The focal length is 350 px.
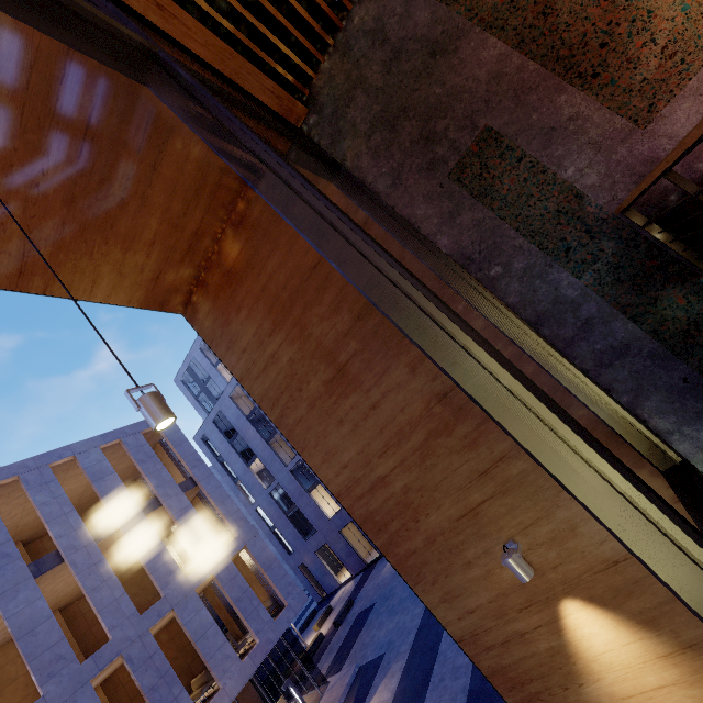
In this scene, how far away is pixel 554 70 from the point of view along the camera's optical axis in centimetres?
273

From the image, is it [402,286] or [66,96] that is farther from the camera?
[66,96]

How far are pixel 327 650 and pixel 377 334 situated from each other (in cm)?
2576

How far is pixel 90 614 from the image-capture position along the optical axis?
1838 cm

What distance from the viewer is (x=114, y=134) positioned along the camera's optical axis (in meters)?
3.28

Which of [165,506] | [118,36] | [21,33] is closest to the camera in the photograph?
[118,36]

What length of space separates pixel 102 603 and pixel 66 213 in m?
15.6

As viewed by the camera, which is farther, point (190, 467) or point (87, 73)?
point (190, 467)

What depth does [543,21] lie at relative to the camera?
2.72 m

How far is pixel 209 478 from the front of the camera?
19016 mm

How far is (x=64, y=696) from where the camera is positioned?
10.9 meters

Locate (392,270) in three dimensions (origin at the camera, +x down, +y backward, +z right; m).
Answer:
(-0.33, -1.44, 0.17)

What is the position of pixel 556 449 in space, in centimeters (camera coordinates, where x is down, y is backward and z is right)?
(35, -126, 73)

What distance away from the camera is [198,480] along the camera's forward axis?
18562 mm

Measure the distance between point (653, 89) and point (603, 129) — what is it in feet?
1.11

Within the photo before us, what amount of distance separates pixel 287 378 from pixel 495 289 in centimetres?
262

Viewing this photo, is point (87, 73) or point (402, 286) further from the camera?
point (87, 73)

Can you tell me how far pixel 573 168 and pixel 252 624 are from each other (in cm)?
1928

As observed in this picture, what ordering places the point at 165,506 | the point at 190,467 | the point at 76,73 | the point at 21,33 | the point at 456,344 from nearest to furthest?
the point at 456,344 → the point at 21,33 → the point at 76,73 → the point at 165,506 → the point at 190,467

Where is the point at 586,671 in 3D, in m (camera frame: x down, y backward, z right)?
(3.01, -3.30, 2.20)

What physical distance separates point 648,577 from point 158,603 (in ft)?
55.6

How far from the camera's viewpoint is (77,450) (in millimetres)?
16125

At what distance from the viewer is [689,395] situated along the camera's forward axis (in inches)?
104
